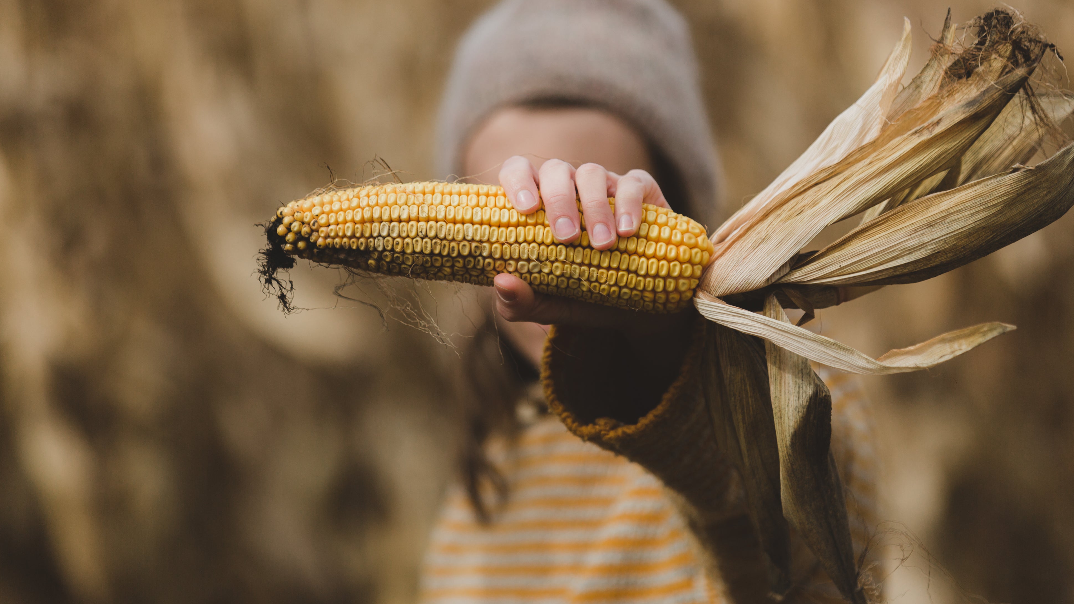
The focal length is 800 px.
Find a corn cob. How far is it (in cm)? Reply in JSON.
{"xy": [491, 242], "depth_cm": 31.3}
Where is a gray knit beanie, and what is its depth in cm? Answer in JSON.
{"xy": [586, 64], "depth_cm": 59.4}
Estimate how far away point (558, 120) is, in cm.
57.4
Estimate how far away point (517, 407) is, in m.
0.69
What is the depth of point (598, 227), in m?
0.31
